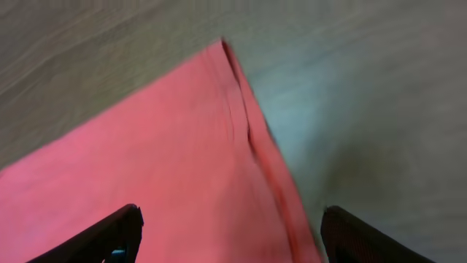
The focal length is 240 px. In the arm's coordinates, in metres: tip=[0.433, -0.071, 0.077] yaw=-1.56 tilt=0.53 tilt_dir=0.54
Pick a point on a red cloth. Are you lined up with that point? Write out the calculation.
Red cloth: at (166, 155)
Where the gripper would land: (264, 179)
Gap right in the picture ≈ -0.085 m
Gap up in the picture ≈ 0.015 m
Picture right, in the arm's axes = (cos(yaw), sin(yaw)) = (cos(-1.56), sin(-1.56)) = (0.011, -1.000)
Picture up, in the arm's axes = (-sin(yaw), cos(yaw)) = (1.000, 0.011)
Move = gap right * picture right + gap up * picture up = -0.085 * (0.011, -1.000) + 0.015 * (1.000, 0.011) = (0.014, 0.085) m
New position = tip + move = (0.433, -0.071) + (0.014, 0.085) = (0.447, 0.014) m
Length of the move = sqrt(0.014^2 + 0.085^2) = 0.086 m
Lined up (within 0.02 m)? 0.086 >= 0.02, so no
